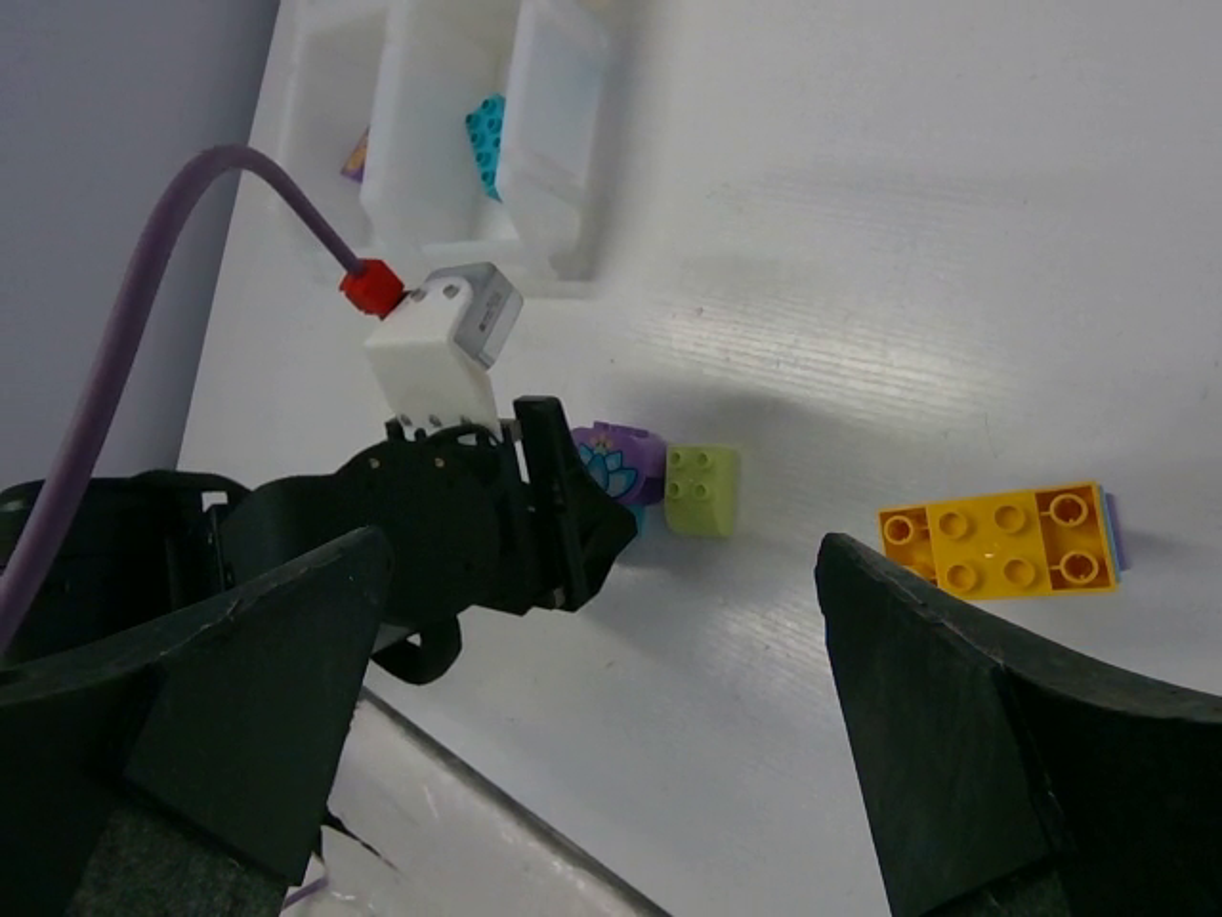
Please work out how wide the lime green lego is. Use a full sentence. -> The span of the lime green lego from edge to edge is 3.7 cm.
